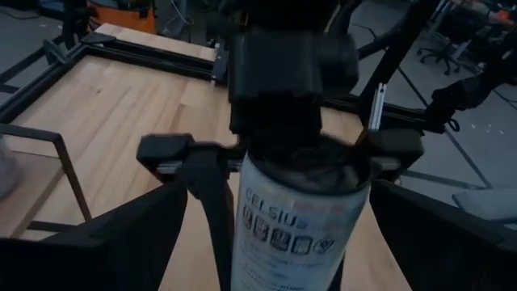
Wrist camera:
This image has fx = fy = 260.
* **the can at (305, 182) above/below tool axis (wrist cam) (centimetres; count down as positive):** -0.9
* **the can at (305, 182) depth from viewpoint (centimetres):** 9.9
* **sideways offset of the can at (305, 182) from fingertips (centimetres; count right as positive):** 0.7
